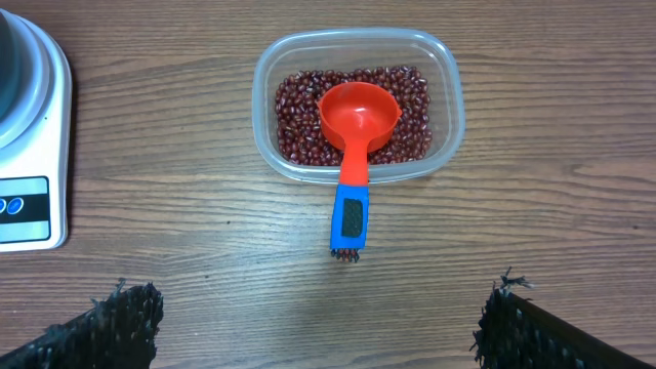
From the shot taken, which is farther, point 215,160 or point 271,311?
point 215,160

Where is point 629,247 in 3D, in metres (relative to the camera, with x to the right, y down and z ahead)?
(0.287, 0.061, 0.311)

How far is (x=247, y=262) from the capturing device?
0.980ft

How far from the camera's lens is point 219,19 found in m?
0.338

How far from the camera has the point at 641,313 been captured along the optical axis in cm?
30.1

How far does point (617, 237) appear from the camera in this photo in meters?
0.312

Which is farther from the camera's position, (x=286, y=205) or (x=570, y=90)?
(x=570, y=90)

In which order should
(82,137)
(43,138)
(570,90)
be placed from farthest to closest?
(570,90) → (82,137) → (43,138)

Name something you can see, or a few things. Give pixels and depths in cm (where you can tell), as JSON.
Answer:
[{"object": "clear round-cornered tub", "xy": [443, 76]}, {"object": "red scoop", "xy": [354, 145], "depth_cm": 24.5}]

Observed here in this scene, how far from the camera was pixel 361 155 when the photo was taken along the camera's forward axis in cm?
24.1

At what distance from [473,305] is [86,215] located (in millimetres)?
360

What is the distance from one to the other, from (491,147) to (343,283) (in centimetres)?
19.4

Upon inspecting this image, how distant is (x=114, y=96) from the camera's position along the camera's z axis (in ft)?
1.053

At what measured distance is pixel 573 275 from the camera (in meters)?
0.305

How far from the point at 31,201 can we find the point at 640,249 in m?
0.551

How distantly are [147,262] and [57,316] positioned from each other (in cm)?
8.6

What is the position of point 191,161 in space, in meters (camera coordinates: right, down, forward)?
(-0.126, -0.020, 0.313)

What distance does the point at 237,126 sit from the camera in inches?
12.58
